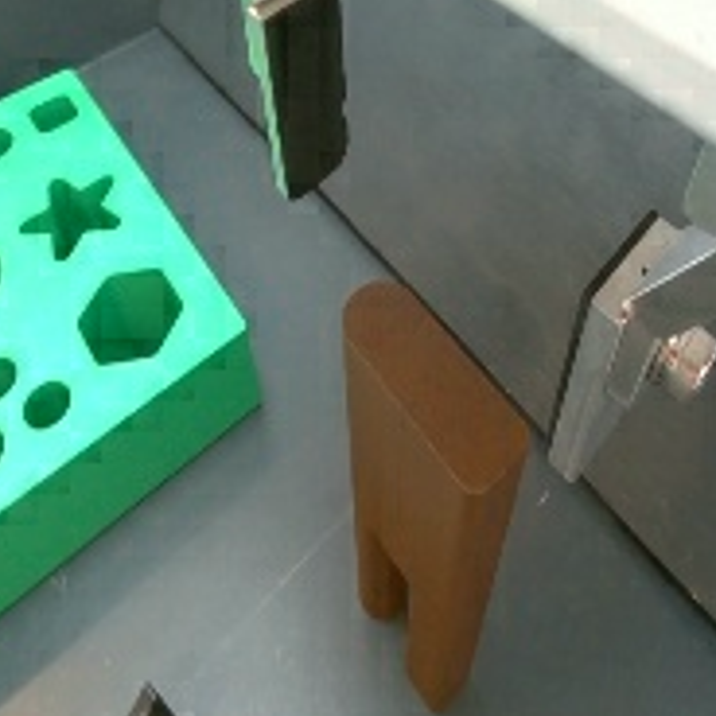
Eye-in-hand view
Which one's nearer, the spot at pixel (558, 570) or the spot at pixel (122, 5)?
The spot at pixel (558, 570)

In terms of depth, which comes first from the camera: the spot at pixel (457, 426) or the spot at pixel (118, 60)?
The spot at pixel (457, 426)

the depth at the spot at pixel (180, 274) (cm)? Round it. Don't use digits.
Thirty-three centimetres

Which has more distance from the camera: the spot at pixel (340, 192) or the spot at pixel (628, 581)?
The spot at pixel (340, 192)

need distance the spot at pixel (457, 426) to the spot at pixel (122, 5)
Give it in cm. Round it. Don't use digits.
Forty-nine centimetres

